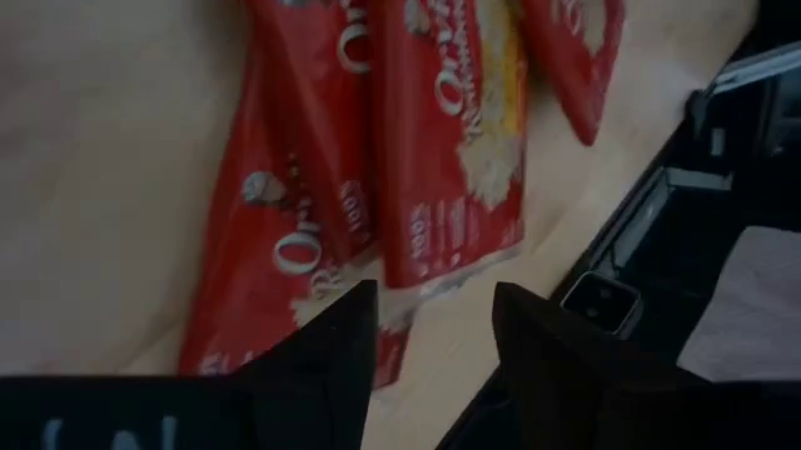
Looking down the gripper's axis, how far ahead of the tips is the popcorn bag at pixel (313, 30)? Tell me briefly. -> Looks like 1.0 inches.
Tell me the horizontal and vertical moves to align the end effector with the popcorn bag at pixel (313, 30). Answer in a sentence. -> Translate 1.4 inches to the left and 2.7 inches up.
